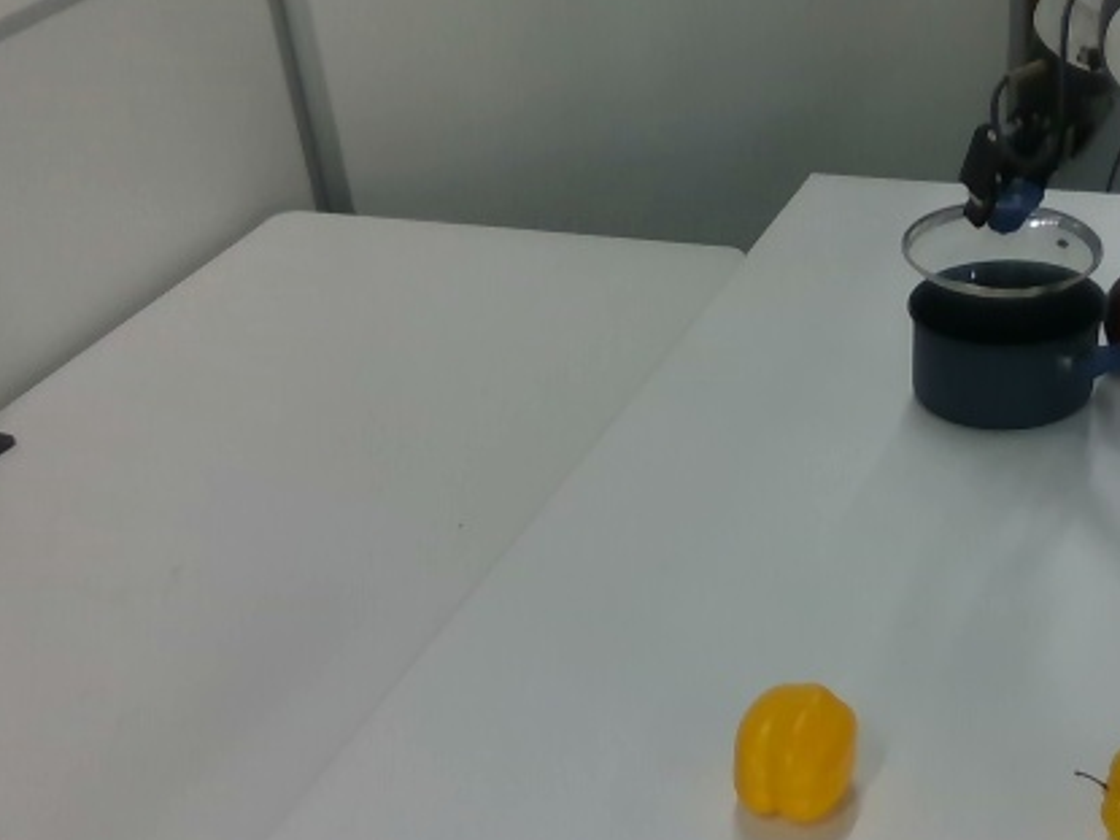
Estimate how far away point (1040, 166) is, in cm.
137.9
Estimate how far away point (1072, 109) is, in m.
1.26
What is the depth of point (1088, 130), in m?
1.35
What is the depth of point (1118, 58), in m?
1.09
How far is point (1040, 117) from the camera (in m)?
1.27
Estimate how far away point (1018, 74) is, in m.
1.27
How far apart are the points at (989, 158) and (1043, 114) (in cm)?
5.1
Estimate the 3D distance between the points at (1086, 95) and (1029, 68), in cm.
4.8
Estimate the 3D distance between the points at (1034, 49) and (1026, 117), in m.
0.05
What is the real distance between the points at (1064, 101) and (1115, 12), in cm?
17.2
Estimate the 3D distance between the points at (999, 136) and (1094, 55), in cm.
10.0
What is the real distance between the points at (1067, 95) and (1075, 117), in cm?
2.2
